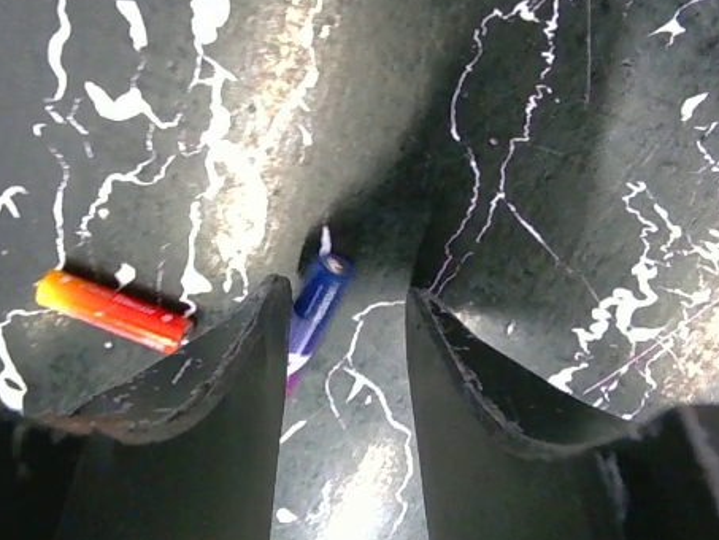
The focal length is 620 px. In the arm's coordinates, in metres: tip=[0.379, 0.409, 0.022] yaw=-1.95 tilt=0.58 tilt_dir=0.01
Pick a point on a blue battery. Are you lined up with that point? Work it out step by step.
Blue battery: at (327, 280)
Spot straight below the gripper: (349, 291)
Error right in the picture ≈ -0.006 m
Error up in the picture ≈ 0.003 m
Picture right, in the arm's axes = (cos(yaw), sin(yaw)) = (cos(-1.95), sin(-1.95)) = (-0.370, -0.929)
Picture up, in the arm's axes = (-sin(yaw), cos(yaw)) = (0.929, -0.370)
Move = error right × picture right + error up × picture up = -0.006 × (-0.370, -0.929) + 0.003 × (0.929, -0.370) = (0.005, 0.004) m
Target = tip + move = (0.379, 0.409) + (0.005, 0.004) = (0.384, 0.413) m
Length of the move = √(0.005² + 0.004²) = 0.006 m
Lined up (within 0.02 m)? 0.006 < 0.02, so yes
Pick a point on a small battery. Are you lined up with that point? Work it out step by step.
Small battery: at (111, 312)
Spot straight below the gripper: (349, 291)
Error right in the picture ≈ -0.065 m
Error up in the picture ≈ -0.010 m
Picture right, in the arm's axes = (cos(yaw), sin(yaw)) = (cos(-1.95), sin(-1.95)) = (-0.370, -0.929)
Picture up, in the arm's axes = (-sin(yaw), cos(yaw)) = (0.929, -0.370)
Move = error right × picture right + error up × picture up = -0.065 × (-0.370, -0.929) + (-0.010) × (0.929, -0.370) = (0.015, 0.064) m
Target = tip + move = (0.379, 0.409) + (0.015, 0.064) = (0.394, 0.473) m
Length of the move = √(0.015² + 0.064²) = 0.066 m
Lined up (within 0.02 m)? 0.066 ≥ 0.02, so no
